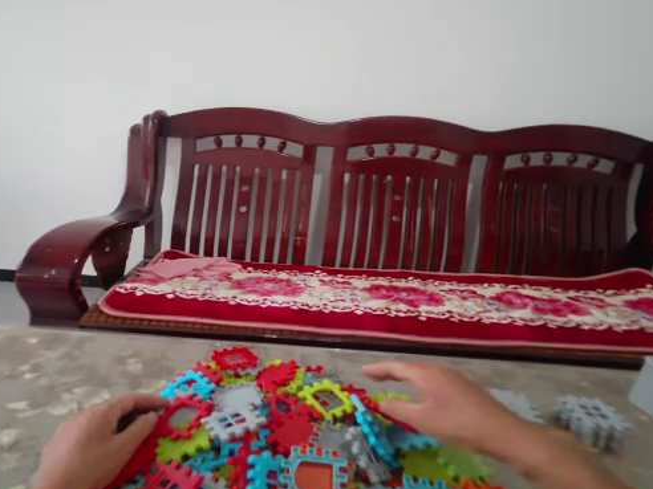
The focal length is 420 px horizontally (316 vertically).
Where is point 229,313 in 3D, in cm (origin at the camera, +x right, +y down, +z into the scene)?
(-21.6, 20.0, 91.5)

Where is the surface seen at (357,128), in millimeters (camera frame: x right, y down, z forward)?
(95, -490, 1319)

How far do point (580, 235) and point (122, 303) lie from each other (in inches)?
56.90

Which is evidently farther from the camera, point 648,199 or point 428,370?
point 648,199

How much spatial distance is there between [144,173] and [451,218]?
40.13 inches

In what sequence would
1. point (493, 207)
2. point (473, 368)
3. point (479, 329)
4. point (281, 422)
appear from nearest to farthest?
point (281, 422) → point (473, 368) → point (479, 329) → point (493, 207)

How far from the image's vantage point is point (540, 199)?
57.75 inches

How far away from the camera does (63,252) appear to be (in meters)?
0.809

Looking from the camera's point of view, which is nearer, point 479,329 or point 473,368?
point 473,368

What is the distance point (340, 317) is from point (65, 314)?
58.8 centimetres

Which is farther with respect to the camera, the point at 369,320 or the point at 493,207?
the point at 493,207

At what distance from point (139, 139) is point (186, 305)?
0.727 meters

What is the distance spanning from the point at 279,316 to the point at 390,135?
33.57 inches

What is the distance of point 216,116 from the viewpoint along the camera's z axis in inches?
49.31

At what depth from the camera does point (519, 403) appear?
0.520 metres

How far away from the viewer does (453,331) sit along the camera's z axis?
0.958 meters

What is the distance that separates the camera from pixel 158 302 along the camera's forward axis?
3.000 ft

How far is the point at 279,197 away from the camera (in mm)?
1347

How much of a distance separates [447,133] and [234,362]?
119.2cm

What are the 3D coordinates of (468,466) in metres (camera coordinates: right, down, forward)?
(0.130, 0.278, 0.449)

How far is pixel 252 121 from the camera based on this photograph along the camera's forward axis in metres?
1.274

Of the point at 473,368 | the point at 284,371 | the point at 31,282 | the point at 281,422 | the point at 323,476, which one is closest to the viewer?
the point at 323,476

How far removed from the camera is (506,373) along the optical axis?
631 mm
